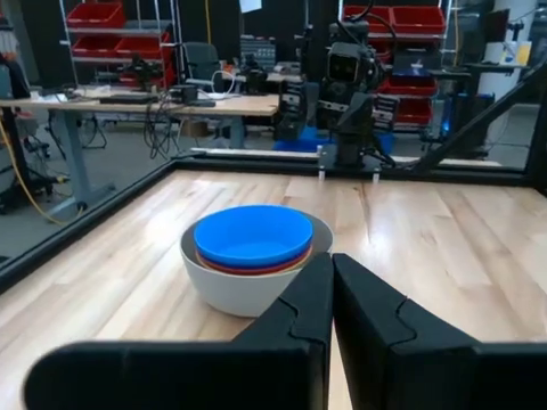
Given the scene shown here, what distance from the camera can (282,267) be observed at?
33.1 centimetres

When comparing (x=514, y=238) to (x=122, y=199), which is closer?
(x=514, y=238)

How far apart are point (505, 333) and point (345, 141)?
0.478 meters

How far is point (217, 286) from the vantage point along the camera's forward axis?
1.108 feet

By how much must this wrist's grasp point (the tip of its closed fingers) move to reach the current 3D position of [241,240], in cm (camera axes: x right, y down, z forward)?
(-5.3, 2.0, 30.3)

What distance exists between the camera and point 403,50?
3.584 metres

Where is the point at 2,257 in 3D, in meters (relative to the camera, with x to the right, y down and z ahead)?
(-1.445, 0.284, 2.059)

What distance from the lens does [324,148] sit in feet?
2.768

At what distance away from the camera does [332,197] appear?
0.642m

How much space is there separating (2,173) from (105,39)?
2616 millimetres

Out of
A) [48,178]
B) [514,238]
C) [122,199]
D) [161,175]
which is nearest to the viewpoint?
[514,238]

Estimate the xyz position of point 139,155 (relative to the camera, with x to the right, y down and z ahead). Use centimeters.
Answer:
(-137.9, -51.3, 392.1)

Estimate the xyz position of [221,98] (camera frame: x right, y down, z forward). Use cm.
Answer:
(-32.8, -68.4, 240.0)

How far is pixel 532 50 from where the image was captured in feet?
10.961

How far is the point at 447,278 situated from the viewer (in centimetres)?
41.0

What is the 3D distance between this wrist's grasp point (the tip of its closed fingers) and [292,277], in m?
0.222

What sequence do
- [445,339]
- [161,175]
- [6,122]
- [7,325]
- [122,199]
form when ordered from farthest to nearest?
[6,122]
[161,175]
[122,199]
[7,325]
[445,339]

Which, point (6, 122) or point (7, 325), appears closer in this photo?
point (7, 325)

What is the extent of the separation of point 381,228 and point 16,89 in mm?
2617

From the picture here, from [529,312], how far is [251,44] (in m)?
3.954

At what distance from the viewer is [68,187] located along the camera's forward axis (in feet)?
9.952

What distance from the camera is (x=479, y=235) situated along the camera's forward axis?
1.668ft

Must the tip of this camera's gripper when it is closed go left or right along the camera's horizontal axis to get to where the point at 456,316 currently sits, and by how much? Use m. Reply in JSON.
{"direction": "right", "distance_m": 0.163}

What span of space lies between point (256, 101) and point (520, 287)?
6.934 feet

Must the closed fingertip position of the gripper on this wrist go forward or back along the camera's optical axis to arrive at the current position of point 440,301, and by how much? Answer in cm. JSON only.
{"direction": "forward", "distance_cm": 26.4}

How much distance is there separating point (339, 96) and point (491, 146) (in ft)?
11.140

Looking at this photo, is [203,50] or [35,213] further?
[203,50]
